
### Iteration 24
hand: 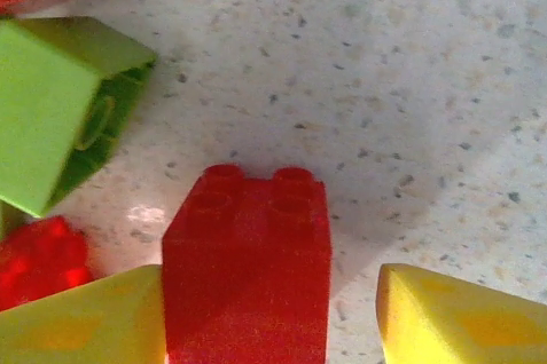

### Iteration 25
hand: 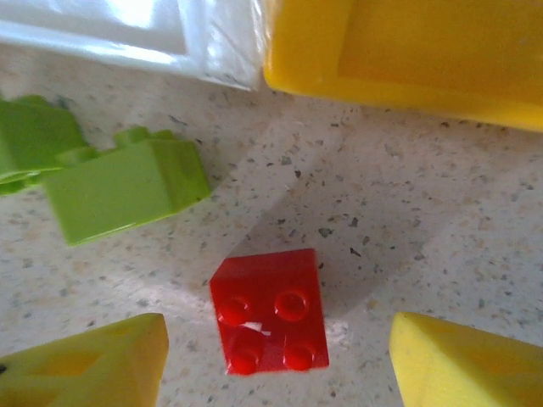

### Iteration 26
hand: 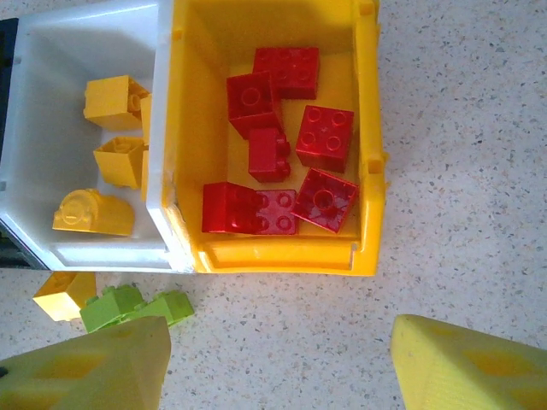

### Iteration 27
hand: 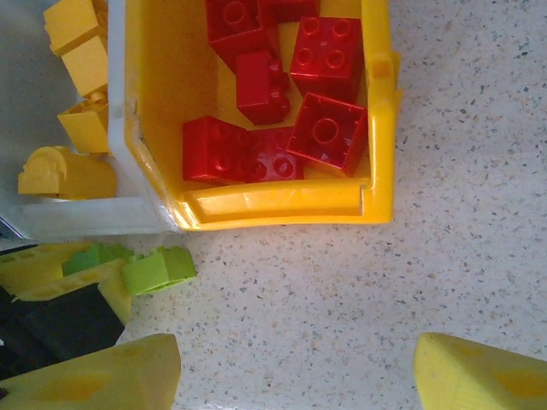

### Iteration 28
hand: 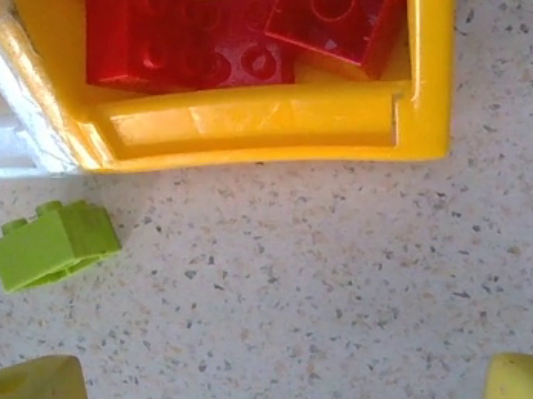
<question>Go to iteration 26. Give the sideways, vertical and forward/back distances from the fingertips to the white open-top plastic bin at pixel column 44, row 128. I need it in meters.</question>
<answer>Left 0.169 m, then up 0.018 m, then forward 0.171 m</answer>
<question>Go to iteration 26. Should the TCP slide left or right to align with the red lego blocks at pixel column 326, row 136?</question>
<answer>Right</answer>
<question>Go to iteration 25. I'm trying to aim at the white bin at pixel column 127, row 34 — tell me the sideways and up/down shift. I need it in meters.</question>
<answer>Left 0.032 m, then up 0.074 m</answer>
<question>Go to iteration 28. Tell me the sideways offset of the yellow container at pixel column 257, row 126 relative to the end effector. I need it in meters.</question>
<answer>Left 0.007 m</answer>
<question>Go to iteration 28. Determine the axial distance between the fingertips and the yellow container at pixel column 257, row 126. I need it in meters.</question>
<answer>0.099 m</answer>
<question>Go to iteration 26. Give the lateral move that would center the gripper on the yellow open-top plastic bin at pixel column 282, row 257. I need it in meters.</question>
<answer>Right 0.003 m</answer>
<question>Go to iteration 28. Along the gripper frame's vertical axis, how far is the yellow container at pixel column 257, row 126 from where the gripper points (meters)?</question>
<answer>Up 0.002 m</answer>
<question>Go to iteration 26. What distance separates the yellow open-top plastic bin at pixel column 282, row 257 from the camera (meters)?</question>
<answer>0.212 m</answer>
